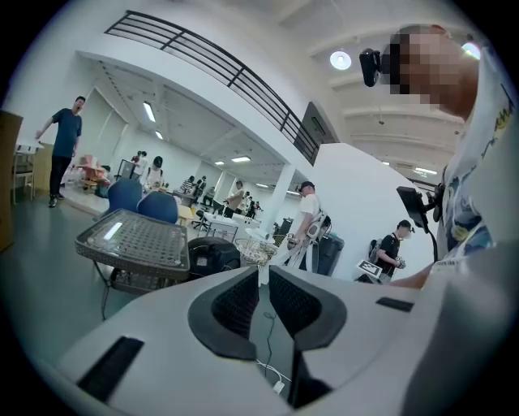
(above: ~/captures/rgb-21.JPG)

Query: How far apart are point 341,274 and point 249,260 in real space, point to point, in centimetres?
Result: 247 centimetres
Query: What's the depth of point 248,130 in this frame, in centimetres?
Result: 227 centimetres
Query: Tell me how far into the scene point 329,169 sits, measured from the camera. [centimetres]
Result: 330 centimetres
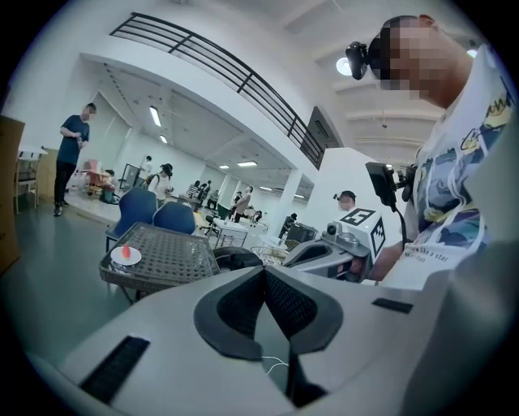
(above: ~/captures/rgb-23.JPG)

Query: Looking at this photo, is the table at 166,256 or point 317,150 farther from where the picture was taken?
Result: point 317,150
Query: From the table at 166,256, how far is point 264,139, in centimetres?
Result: 254 centimetres
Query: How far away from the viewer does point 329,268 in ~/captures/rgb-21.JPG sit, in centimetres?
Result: 213 centimetres
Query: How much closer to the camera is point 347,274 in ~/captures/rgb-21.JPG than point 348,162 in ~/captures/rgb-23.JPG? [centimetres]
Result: 77 centimetres
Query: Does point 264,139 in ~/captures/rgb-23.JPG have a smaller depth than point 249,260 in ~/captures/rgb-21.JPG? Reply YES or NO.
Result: NO
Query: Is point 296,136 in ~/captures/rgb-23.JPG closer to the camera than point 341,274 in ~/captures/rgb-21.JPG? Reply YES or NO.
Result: NO
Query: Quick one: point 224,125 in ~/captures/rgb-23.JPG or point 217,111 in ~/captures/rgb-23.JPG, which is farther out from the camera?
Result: point 224,125 in ~/captures/rgb-23.JPG
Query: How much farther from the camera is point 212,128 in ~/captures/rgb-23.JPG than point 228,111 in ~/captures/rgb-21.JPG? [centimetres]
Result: 106 centimetres
